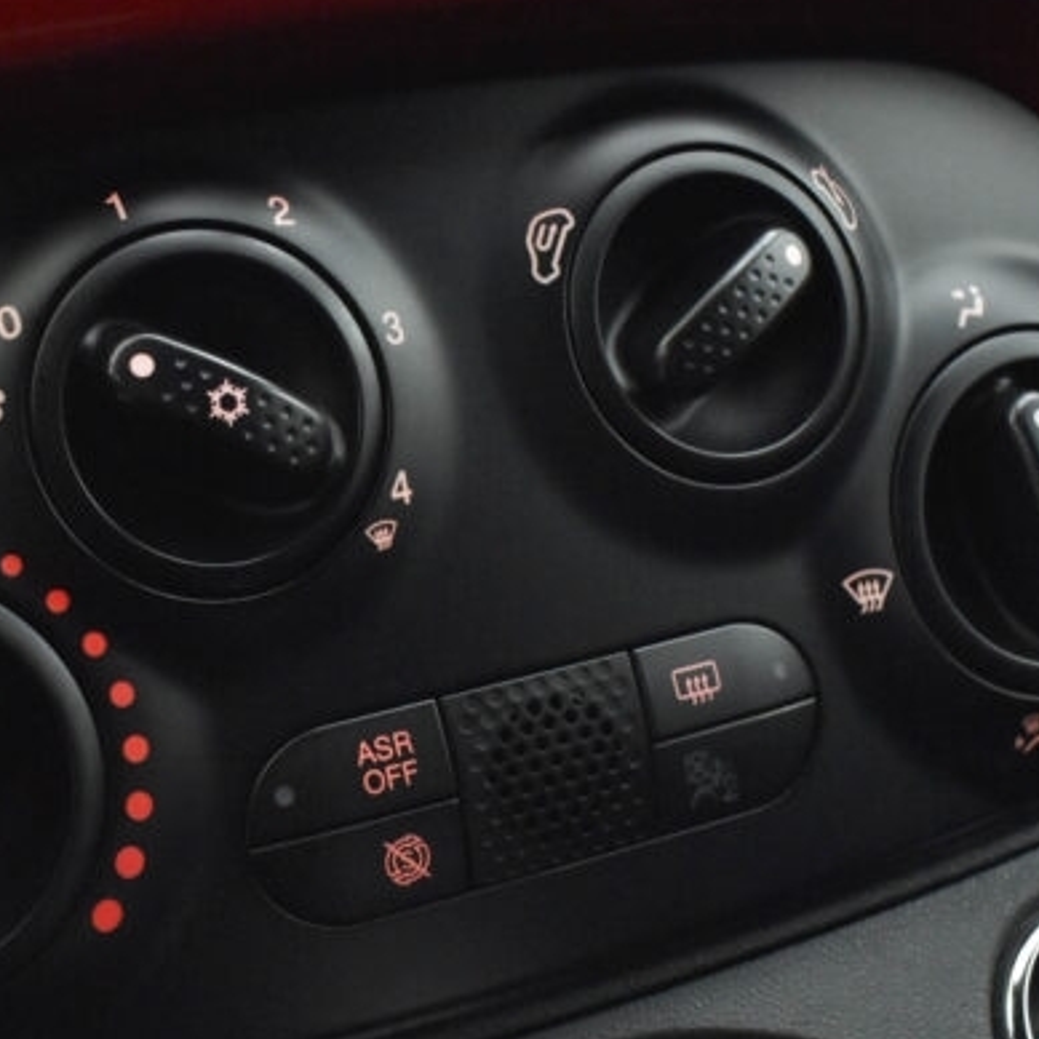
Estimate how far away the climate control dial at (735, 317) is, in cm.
28.3
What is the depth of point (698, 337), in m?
0.275
